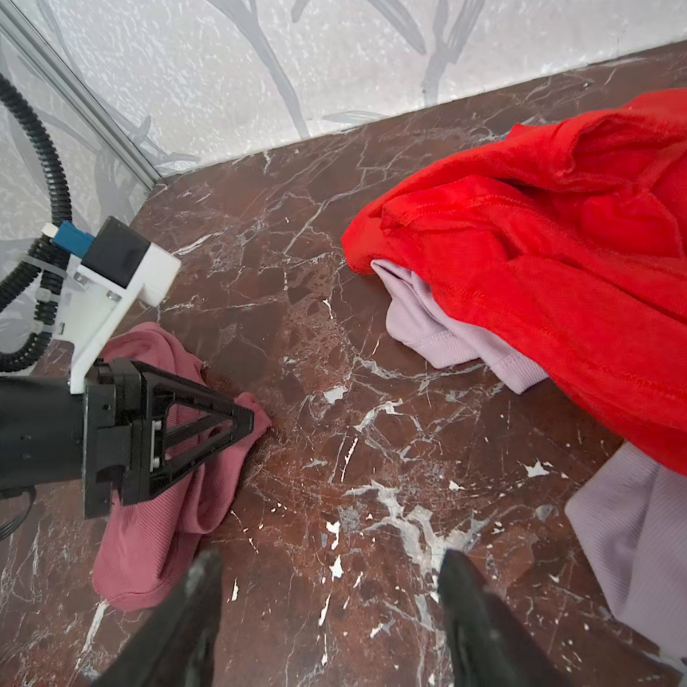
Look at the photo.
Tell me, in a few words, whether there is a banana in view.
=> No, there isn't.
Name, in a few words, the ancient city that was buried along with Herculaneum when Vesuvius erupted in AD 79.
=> Pompeii
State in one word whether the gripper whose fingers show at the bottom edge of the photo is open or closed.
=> Open
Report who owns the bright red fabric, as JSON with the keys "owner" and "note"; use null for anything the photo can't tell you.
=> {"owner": null, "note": "The photo can't show who owns the red fabric."}
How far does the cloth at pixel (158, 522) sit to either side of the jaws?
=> It's 11.9 cm to the left.
